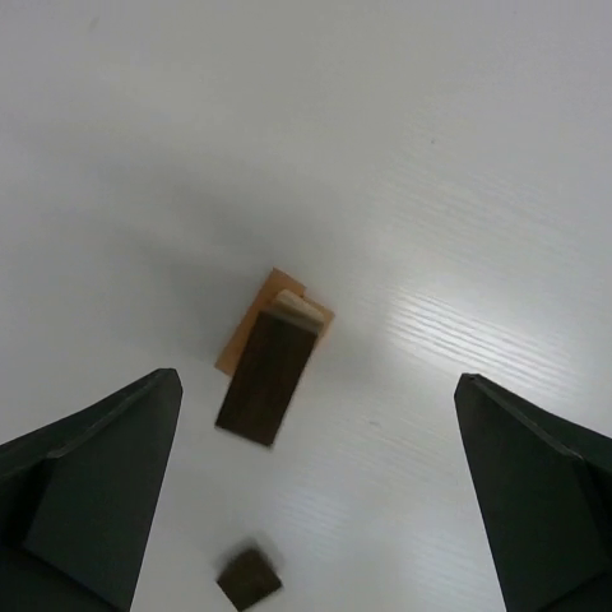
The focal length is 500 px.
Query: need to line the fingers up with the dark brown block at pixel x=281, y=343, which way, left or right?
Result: left
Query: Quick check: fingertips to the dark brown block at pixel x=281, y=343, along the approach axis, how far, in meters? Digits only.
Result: 0.059
